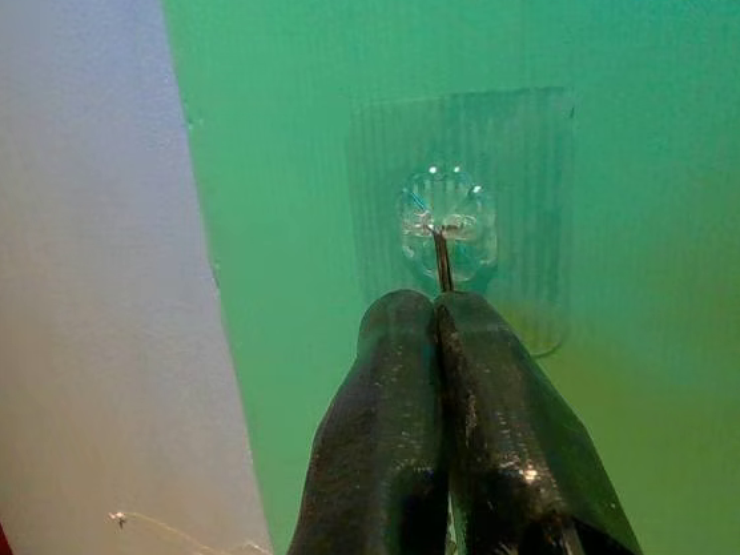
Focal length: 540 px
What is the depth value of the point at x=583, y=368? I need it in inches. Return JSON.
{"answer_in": 4}
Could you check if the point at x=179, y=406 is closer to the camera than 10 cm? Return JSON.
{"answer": false}
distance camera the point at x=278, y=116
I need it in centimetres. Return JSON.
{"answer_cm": 14}
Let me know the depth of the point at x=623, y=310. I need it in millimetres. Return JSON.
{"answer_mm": 105}
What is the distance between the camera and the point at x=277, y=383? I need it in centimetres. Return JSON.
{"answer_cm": 19}
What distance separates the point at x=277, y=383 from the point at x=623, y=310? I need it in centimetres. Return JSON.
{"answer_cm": 13}
